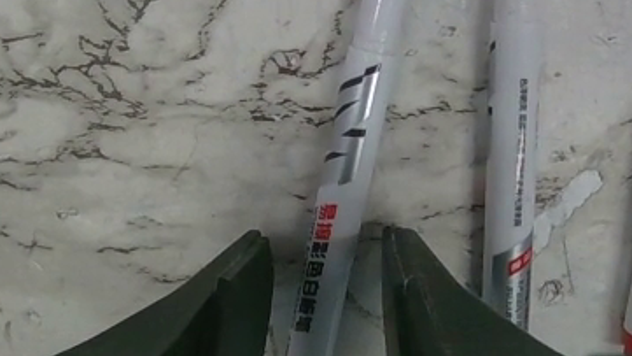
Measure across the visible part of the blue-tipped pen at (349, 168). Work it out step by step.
Actual size ≈ 1.0 cm
Edge pixels: (324, 163), (372, 174)
Apparent size = √((372 - 324)² + (174 - 163)²) = 49 px
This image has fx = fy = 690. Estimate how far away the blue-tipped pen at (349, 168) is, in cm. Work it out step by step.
Depth = focal length · actual size / apparent size = 690 · 1.0 / 49 = 14.1 cm
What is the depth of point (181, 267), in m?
0.15
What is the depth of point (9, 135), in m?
0.14
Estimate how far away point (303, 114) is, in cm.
14.4
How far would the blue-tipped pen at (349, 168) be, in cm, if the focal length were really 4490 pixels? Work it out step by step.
Depth = focal length · actual size / apparent size = 4490 · 1.0 / 49 = 91.6 cm
